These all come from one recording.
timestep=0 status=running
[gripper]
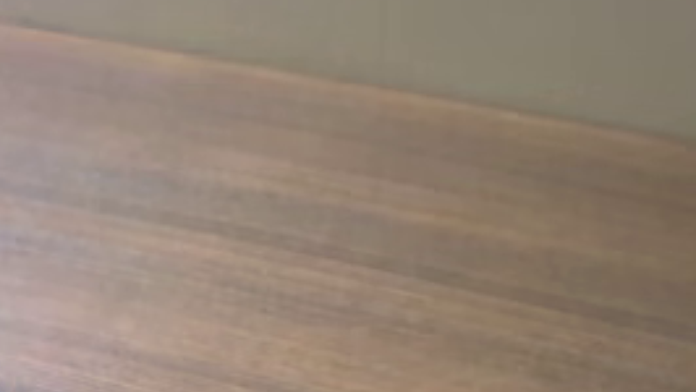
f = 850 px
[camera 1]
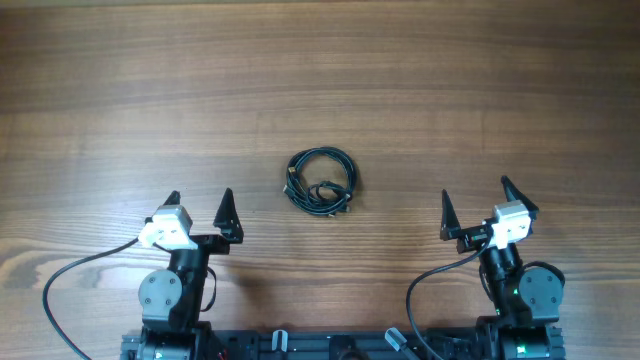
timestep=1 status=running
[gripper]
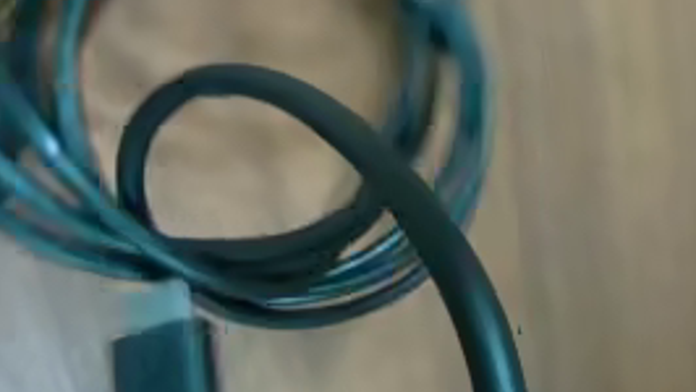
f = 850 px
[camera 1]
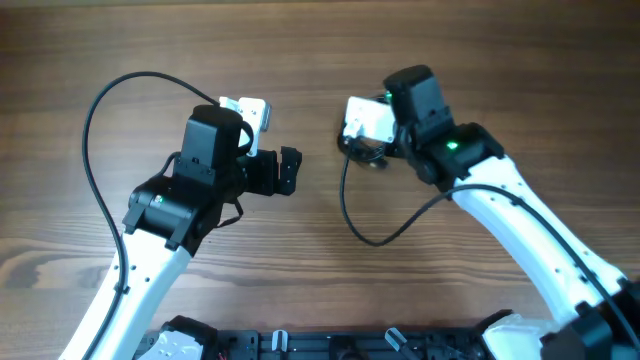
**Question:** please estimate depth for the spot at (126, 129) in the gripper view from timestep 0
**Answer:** approximately 59.0 centimeters

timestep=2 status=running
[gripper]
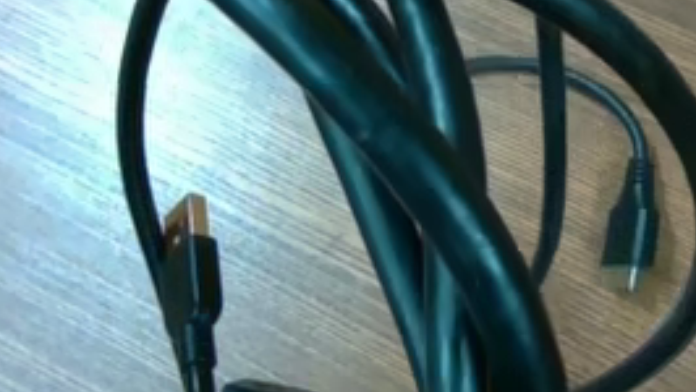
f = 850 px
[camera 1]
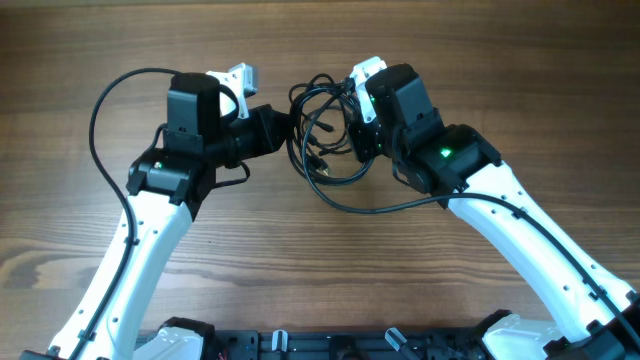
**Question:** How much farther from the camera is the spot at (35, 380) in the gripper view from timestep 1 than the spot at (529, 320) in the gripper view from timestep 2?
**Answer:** 19.6 centimeters

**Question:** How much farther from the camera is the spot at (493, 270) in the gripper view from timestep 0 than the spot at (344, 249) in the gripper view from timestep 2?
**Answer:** 11.2 centimeters

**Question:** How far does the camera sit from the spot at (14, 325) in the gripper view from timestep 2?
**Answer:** approximately 35.7 centimeters

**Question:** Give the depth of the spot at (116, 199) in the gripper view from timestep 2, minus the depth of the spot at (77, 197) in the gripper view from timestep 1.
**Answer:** 12.6 centimeters

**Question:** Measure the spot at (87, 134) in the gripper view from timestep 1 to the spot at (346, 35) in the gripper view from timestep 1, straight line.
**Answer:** approximately 8.9 centimeters

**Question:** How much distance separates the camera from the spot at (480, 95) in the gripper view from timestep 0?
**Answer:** approximately 63.9 centimeters

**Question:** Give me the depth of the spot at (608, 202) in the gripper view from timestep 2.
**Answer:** approximately 32.2 centimeters

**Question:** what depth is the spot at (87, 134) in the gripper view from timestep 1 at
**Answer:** approximately 24.2 centimeters

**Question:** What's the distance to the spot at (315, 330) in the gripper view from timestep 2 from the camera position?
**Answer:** approximately 33.3 centimeters

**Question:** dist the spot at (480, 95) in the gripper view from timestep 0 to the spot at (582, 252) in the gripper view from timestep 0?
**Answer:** approximately 20.9 centimeters

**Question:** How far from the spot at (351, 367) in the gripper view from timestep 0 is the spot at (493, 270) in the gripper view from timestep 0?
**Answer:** approximately 10.3 centimeters

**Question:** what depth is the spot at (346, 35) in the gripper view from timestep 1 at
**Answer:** approximately 28.6 centimeters

